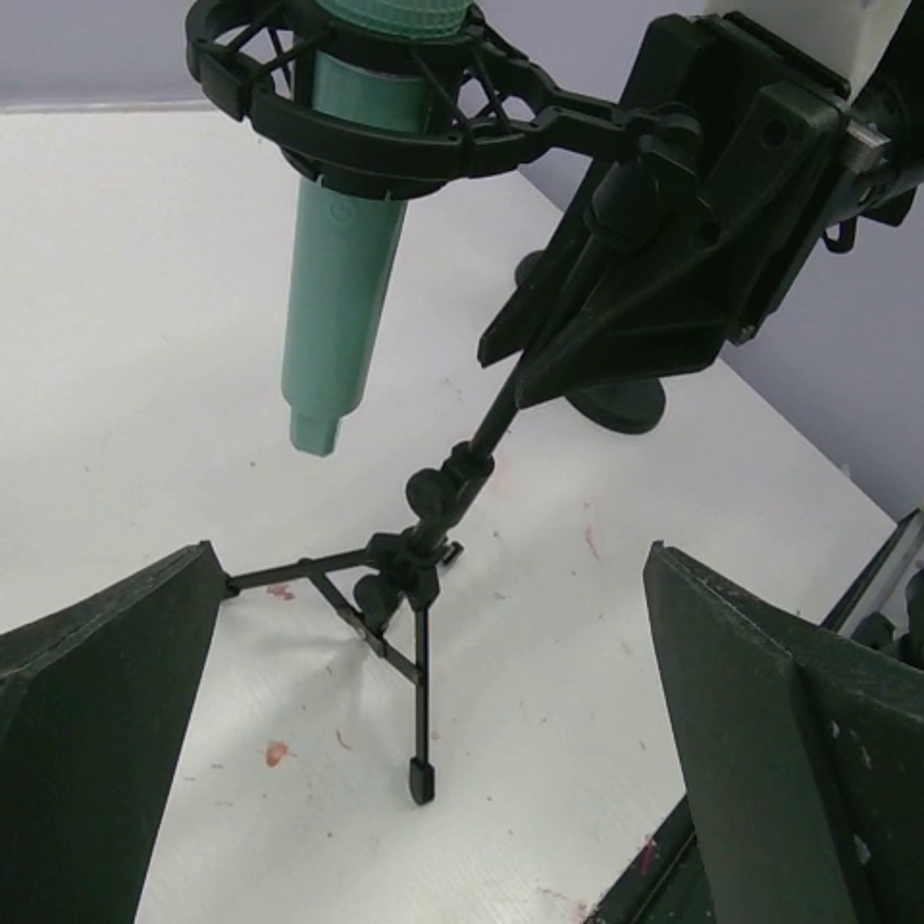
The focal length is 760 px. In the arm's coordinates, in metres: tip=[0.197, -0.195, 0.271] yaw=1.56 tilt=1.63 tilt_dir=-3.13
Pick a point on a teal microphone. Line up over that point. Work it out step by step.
Teal microphone: at (347, 251)
Where the gripper would land: (226, 894)
Error right in the image ≈ -0.026 m, ignoring height (the point only appears right of the landing spot because of the viewpoint)
Error up in the image ≈ 0.117 m
Image right, in the arm's axes = (cos(yaw), sin(yaw)) = (cos(1.56), sin(1.56)) = (0.011, 1.000)
Image up, in the arm's axes = (-sin(yaw), cos(yaw)) = (-1.000, 0.011)
Move = error right * image right + error up * image up = -0.026 * (0.011, 1.000) + 0.117 * (-1.000, 0.011) = (-0.117, -0.025) m
Target = tip + move = (0.197, -0.195) + (-0.117, -0.025) = (0.080, -0.220) m
Distance to move = sqrt((-0.117)^2 + (-0.025)^2) = 0.120 m
Lined up before the move (within 0.02 m)? 0.120 >= 0.02, so no
